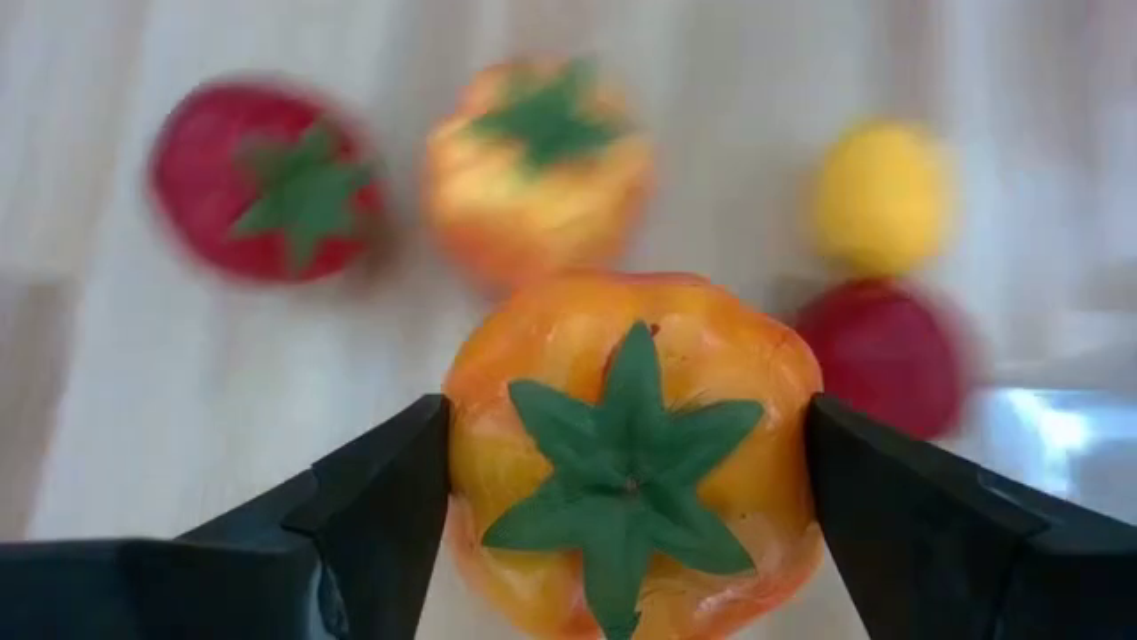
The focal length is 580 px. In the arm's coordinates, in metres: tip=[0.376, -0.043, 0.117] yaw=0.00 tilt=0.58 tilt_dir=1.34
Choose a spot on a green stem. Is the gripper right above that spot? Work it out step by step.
Green stem: pixel (633, 452)
Where the gripper would land: (627, 425)
Offset right in the image ≈ -0.003 m
Offset up in the image ≈ -0.005 m
Image right, in the arm's axes = (cos(yaw), sin(yaw)) = (cos(0.00), sin(0.00)) = (1.000, 0.000)
Image up, in the arm's axes = (-sin(yaw), cos(yaw)) = (0.000, 1.000)
Move = offset right * image right + offset up * image up = -0.003 * (1.000, 0.000) + (-0.005) * (0.000, 1.000) = (-0.003, -0.005) m
Target = tip + move = (0.376, -0.043) + (-0.003, -0.005) = (0.373, -0.048) m
Distance to move = sqrt((-0.003)^2 + (-0.005)^2) = 0.006 m
Lined up (within 0.02 m)? 0.006 < 0.02, so yes
